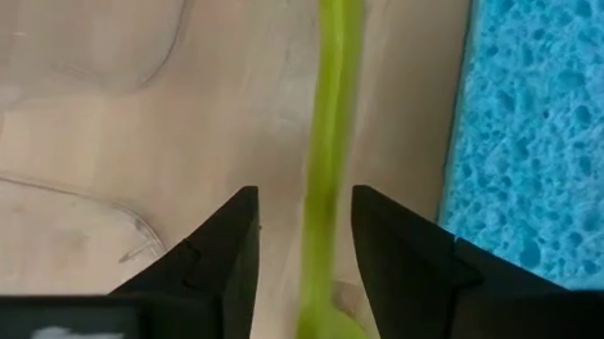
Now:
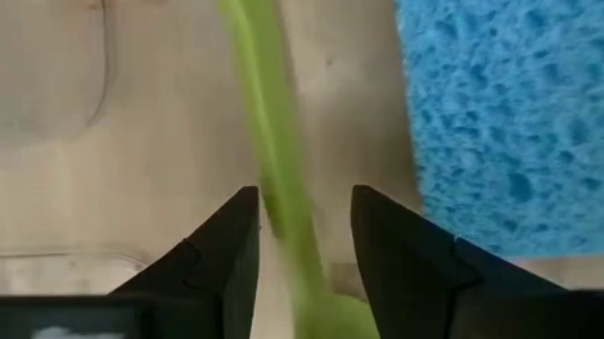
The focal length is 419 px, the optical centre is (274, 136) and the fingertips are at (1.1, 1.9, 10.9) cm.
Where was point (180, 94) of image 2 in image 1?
[237, 85]
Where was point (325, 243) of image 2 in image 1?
[337, 245]
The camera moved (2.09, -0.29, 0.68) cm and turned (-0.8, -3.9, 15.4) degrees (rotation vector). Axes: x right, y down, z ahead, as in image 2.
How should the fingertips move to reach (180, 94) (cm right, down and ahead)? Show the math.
Match in image 1: (237, 85)
Lens distortion: small
Corrected for the turn = (237, 85) rotated by (0.8, 3.9, -15.4) degrees = (252, 87)
Shift in x = 252 − 180 = 72 px
Pixels from centre = 252 − 274 = -22 px
Depth = (focal length × move right − pixels from centre × move ahead) / shift = (419 × 2.09 − (-22) × 0.68) / 72 = (875.71 − (-14.96)) / 72 = 890.67 / 72 = 12.4 cm
Right of the camera = (x − centre x) × depth / focal length = (180 − 274) × 12.4 / 419 = -2.8 cm
Down from the camera = (y − centre y) × depth / focal length = (94 − 136) × 12.4 / 419 = -1.2 cm
Offset = (right, down, depth) − fingertips = (-2.8, -1.2, 12.4) − (1.1, 1.9, 10.9) = (-3.9, -3.1, 1.5) cm
Between the fingers? no
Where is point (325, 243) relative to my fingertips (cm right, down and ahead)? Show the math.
Match in image 1: (337, 245)
Lens distortion: small
Corrected for the turn = (337, 245) rotated by (0.8, 3.9, -15.4) degrees = (392, 216)
Shift in x = 392 − 325 = 67 px
Pixels from centre = 392 − 274 = 118 px
Depth = (focal length × move right − pixels from centre × move ahead) / shift = (419 × 2.09 − 118 × 0.68) / 67 = (875.71 − 80.24) / 67 = 795.47 / 67 = 11.9 cm
Right of the camera = (x − centre x) × depth / focal length = (325 − 274) × 11.9 / 419 = 1.4 cm
Down from the camera = (y − centre y) × depth / focal length = (243 − 136) × 11.9 / 419 = 3.0 cm
Offset = (right, down, depth) − fingertips = (1.4, 3.0, 11.9) − (1.1, 1.9, 10.9) = (0.3, 1.1, 1.0) cm
Between the fingers? maybe
